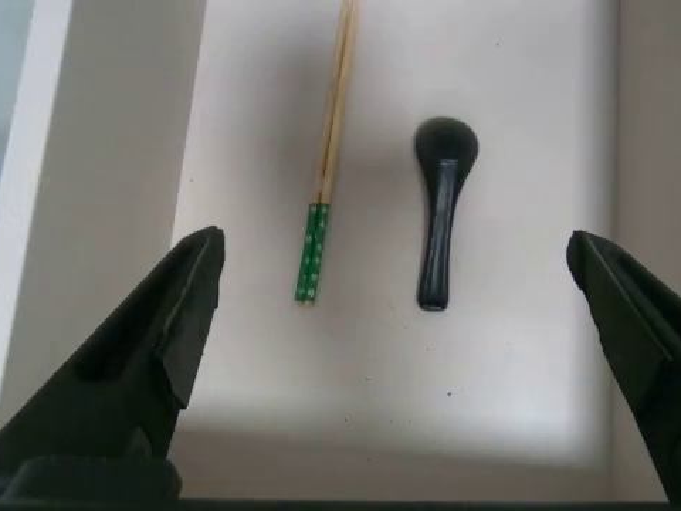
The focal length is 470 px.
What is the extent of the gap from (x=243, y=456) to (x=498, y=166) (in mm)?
273

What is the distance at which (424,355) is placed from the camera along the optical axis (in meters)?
0.327

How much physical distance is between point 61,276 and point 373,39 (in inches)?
8.76

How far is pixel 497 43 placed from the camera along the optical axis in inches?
11.07

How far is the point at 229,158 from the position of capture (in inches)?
13.59

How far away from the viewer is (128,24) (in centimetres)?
27.2

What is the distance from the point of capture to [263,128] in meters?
0.333

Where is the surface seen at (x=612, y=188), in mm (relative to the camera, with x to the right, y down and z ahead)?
(195, -48, 320)

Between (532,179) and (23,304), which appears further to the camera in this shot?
(532,179)

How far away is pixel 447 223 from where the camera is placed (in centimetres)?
31.6

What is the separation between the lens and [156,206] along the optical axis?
321 mm

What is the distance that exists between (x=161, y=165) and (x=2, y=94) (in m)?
0.179

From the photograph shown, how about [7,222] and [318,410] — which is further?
[318,410]

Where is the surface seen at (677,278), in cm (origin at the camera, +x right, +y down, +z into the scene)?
(19.1, 1.3, 25.0)

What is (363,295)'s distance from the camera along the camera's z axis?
33.4 centimetres

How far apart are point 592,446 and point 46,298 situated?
13.57 inches

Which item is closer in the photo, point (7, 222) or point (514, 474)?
point (7, 222)

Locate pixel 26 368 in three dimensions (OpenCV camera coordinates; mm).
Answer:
(-143, 52, 217)

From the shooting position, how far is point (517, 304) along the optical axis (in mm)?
324

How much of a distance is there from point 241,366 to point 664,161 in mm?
308

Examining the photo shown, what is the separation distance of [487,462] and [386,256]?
159mm
